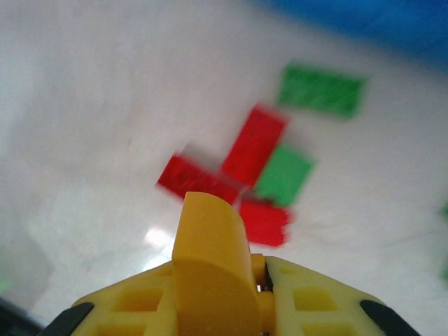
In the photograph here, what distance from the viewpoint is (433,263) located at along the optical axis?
9.01 inches

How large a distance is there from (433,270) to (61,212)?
33.9 centimetres

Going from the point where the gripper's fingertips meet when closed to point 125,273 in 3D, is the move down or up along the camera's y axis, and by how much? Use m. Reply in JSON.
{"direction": "down", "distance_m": 0.065}

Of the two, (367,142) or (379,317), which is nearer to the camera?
(379,317)

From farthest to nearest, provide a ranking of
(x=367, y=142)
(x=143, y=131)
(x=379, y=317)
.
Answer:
(x=143, y=131) > (x=367, y=142) > (x=379, y=317)

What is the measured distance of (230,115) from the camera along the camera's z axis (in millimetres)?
242

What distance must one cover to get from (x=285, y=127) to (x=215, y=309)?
0.587ft

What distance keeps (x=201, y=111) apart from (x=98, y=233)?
5.98 inches

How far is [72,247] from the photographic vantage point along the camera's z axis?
0.875ft

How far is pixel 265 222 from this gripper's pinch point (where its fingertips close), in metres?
0.13

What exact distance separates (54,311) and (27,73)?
0.774 feet

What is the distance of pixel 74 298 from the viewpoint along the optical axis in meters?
0.27

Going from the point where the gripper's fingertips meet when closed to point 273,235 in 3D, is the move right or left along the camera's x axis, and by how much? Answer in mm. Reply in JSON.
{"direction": "right", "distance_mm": 40}

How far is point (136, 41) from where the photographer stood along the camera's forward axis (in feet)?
0.81

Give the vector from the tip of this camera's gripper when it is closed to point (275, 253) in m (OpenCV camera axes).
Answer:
(0.046, 0.040, 0.151)

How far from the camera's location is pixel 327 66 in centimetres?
23.1

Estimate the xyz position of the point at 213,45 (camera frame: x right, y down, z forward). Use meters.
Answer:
(-0.006, -0.109, 0.241)

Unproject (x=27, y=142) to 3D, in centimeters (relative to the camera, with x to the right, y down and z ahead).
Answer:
(-18.9, -2.6, 26.7)

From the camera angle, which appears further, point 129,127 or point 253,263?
point 129,127

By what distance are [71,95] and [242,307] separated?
0.865 feet

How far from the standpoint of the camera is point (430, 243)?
0.23 m

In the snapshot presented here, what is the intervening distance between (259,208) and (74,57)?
21.9 centimetres

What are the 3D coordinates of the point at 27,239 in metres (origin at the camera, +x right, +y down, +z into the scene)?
(-0.194, 0.070, 0.272)

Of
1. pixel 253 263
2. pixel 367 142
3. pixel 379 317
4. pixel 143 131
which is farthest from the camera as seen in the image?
pixel 143 131

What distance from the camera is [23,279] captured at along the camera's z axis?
0.901 ft

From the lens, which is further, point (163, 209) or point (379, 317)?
point (163, 209)

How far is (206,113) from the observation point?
24.4 cm
